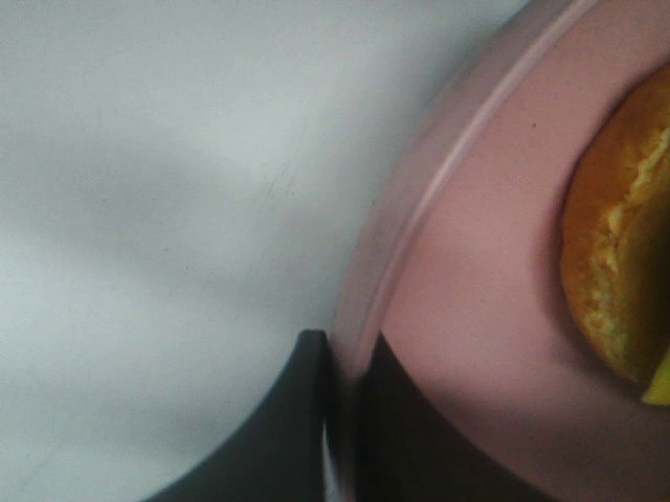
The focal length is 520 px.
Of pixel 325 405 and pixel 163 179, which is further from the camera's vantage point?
pixel 163 179

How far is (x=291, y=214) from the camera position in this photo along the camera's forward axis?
0.190m

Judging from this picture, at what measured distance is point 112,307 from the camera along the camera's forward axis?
6.92 inches

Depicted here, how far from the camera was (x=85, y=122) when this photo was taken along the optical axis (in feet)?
0.509

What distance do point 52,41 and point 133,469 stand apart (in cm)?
15.1

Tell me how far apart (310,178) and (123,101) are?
6.6 cm

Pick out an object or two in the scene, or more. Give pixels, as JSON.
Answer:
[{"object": "pink plate", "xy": [471, 263]}]

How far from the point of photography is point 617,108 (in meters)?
0.139

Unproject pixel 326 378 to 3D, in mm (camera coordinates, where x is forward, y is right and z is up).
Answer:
(102, -2, -28)

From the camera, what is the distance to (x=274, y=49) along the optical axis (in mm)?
169

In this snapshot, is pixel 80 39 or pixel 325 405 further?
pixel 80 39

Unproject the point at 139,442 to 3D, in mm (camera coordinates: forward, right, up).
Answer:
(196, -72, -79)

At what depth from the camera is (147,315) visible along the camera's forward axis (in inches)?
7.13

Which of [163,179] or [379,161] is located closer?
[163,179]

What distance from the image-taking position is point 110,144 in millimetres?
160

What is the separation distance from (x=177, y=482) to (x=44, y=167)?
0.123 m

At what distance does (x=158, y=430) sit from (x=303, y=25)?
0.154 meters

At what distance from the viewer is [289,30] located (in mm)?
169
